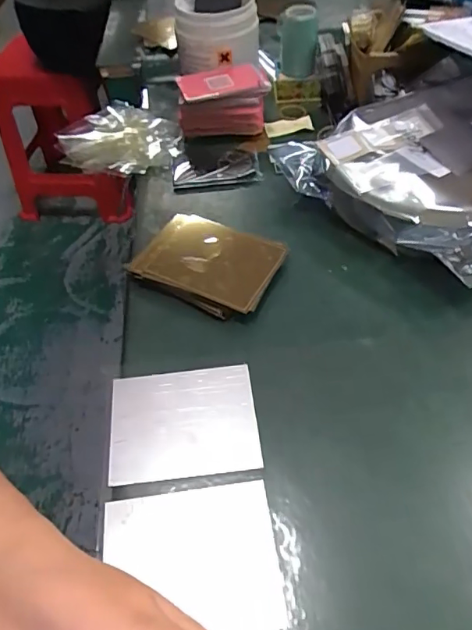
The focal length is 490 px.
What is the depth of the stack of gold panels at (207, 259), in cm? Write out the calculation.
Opposite edges: (150, 240), (263, 295)
Actual size ≈ 10.8 cm
Apparent size = √((263 - 150)² + (295 - 240)²) = 126 px
Depth = focal length · actual size / apparent size = 490 · 10.8 / 126 = 42.0 cm
